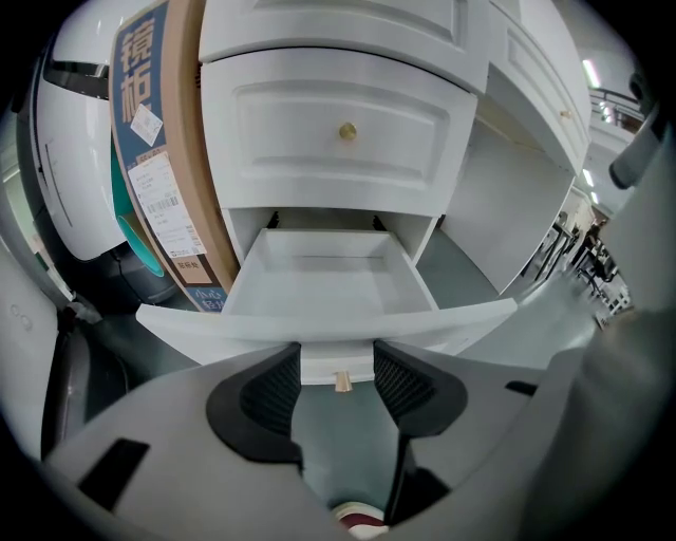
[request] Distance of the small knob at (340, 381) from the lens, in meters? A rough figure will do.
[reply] 0.13 m
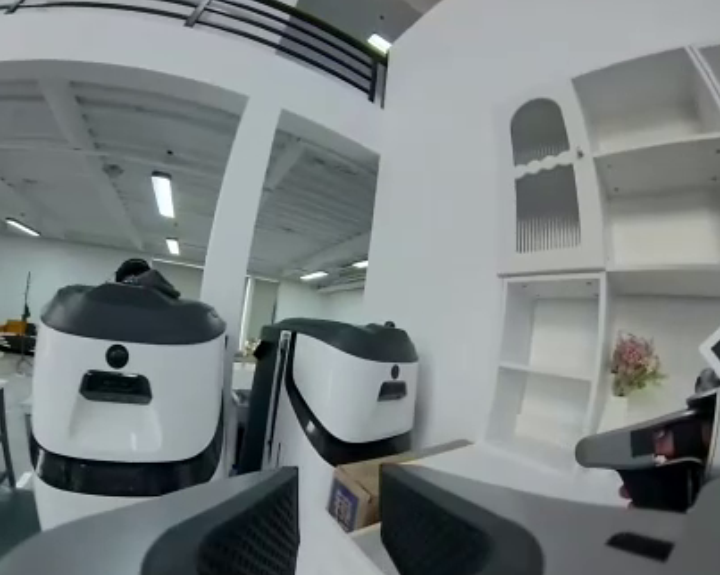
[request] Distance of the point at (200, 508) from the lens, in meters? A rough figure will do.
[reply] 0.06 m
